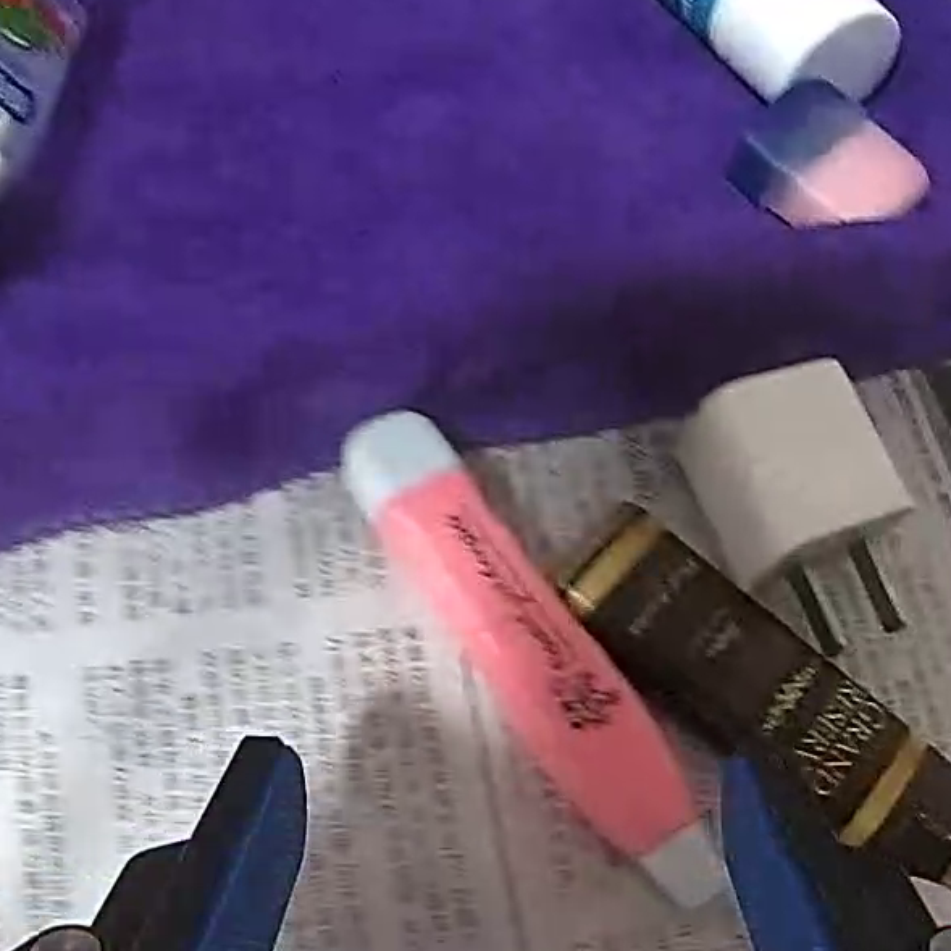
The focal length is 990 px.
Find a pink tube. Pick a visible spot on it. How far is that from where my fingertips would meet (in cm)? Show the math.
Where the fingertips would meet: pixel (511, 765), depth ≈ 13.1 cm
Pink tube: pixel (515, 649), depth ≈ 14.2 cm
Ahead = object depth - fingertip depth = 14.2 - 13.1 = 1.1 cm
Right of the fingertips ≈ 0.1 cm
Down from the fingertips ≈ -1.4 cm
Total distance = √(ahead² + right² + down²) = √(1.1² + 0.1² + (-1.4)²) = 1.8 cm
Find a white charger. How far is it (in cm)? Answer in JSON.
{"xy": [774, 472], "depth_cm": 14.8}
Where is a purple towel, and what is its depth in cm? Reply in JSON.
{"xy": [289, 117], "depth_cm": 19.5}
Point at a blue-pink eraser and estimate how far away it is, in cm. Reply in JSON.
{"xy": [830, 173], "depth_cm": 18.2}
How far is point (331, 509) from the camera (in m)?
0.16
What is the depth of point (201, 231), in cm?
17.9
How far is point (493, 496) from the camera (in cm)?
16.6
